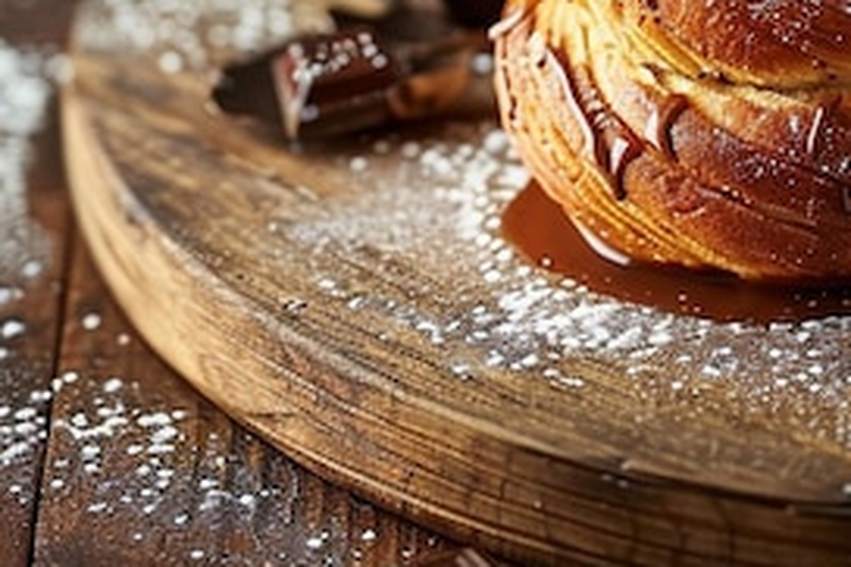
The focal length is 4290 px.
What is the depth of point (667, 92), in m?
0.618
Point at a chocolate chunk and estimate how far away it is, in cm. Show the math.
Position in the image: (364, 70)
Edge pixels: (214, 98), (489, 48)
Span in the image = √((489 − 214)² + (98 − 48)²) = 280 px
Actual span ≈ 4.4 cm
Depth = focal length × actual span ÷ span in the image = 4290 × 4.4 ÷ 280 = 67.4 cm
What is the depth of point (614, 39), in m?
0.624
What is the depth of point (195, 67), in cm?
69.6
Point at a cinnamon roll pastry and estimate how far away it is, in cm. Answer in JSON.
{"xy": [783, 39], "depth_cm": 61.0}
